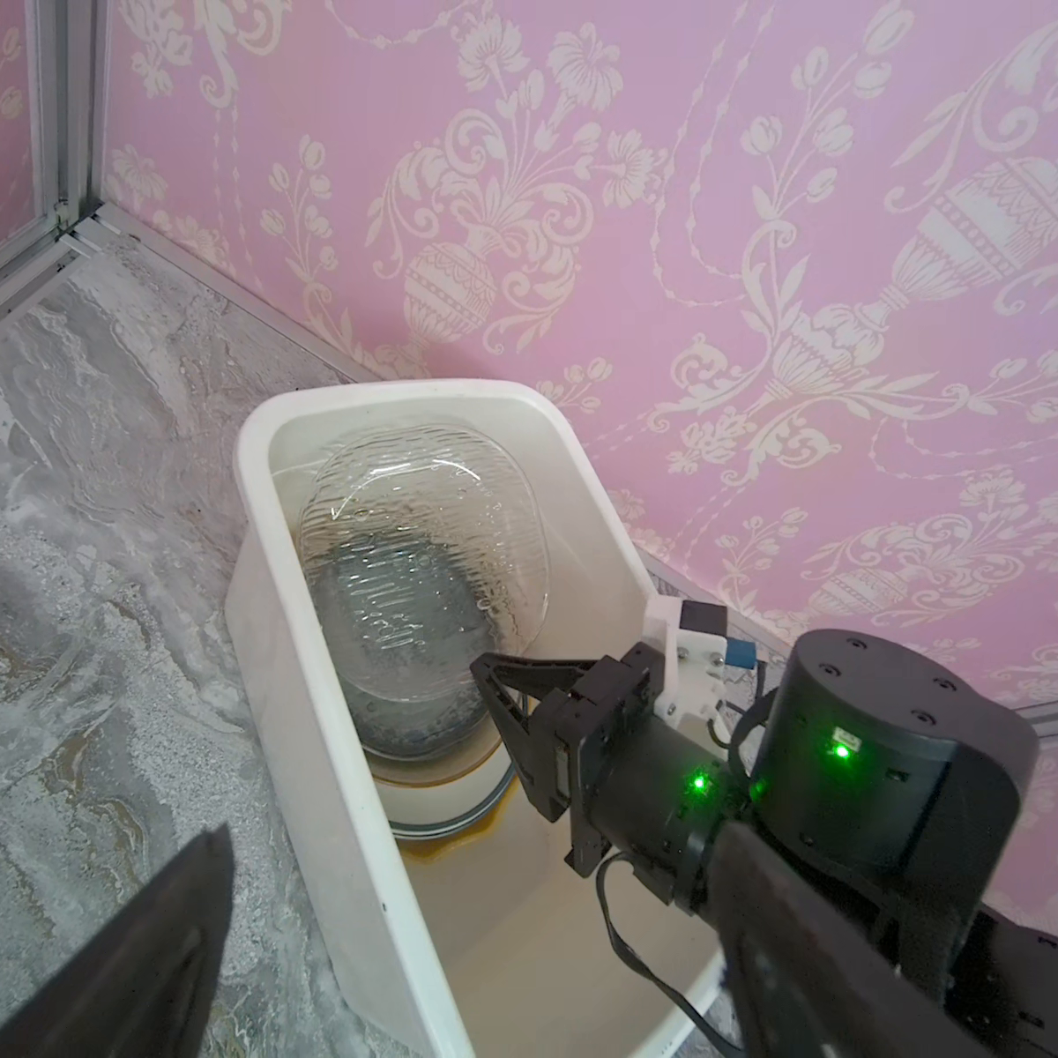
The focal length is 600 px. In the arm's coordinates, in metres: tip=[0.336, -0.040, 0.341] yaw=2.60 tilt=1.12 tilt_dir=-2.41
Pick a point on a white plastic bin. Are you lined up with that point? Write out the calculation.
White plastic bin: at (429, 949)
Spot straight below the gripper: (162, 910)
Offset right in the image ~ 0.073 m
Offset up in the image ~ -0.015 m
Image right, in the arm's axes = (cos(yaw), sin(yaw)) = (cos(2.60), sin(2.60)) = (-0.857, 0.516)
Image up, in the arm's axes = (-sin(yaw), cos(yaw)) = (-0.516, -0.857)
Move = offset right * image right + offset up * image up = 0.073 * (-0.857, 0.516) + (-0.015) * (-0.516, -0.857) = (-0.055, 0.051) m
Target = tip + move = (0.336, -0.040) + (-0.055, 0.051) = (0.281, 0.011) m
Length of the move = sqrt((-0.055)**2 + 0.051**2) = 0.075 m
Lined up (within 0.02 m)? 0.075 >= 0.02, so no
